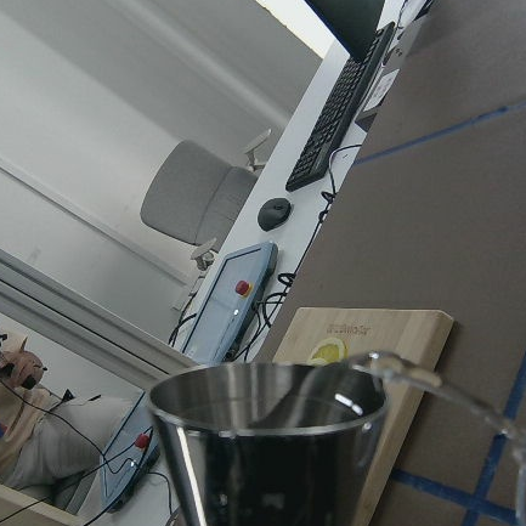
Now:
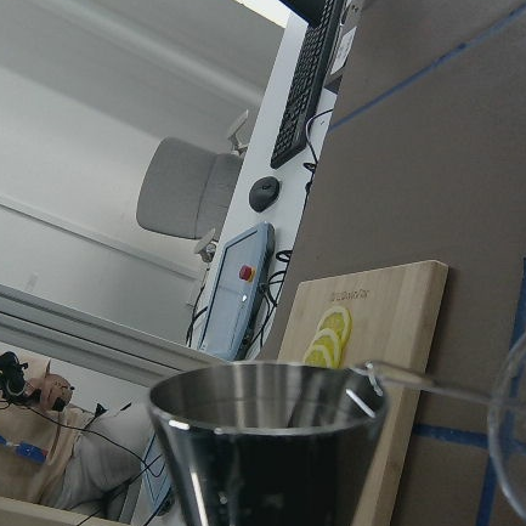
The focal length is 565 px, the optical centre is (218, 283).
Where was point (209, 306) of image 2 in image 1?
[198, 314]
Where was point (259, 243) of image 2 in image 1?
[260, 261]
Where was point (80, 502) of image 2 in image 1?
[30, 484]
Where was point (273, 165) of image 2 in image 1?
[288, 188]
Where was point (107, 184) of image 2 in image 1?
[117, 173]
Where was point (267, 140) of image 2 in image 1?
[287, 162]
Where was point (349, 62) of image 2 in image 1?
[384, 103]
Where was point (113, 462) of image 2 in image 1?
[71, 450]
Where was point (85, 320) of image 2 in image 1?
[81, 303]
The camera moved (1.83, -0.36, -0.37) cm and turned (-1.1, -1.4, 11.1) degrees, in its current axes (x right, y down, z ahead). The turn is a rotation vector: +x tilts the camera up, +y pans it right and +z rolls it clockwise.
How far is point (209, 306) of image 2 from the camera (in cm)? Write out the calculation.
Match in image 1: (198, 314)
Lens distortion: small
Corrected for the turn = (198, 314) rotated by (1.1, 1.4, -11.1) degrees = (217, 305)
Disparity in x = 217 − 209 = 8 px, too small to triangulate
Estimated depth ≈ 128.4 cm
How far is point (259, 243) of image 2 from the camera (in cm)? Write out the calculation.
Match in image 1: (260, 261)
Lens distortion: small
Corrected for the turn = (260, 261) rotated by (1.1, 1.4, -11.1) degrees = (268, 241)
Disparity in x = 268 − 259 = 9 px, too small to triangulate
Estimated depth ≈ 114.0 cm
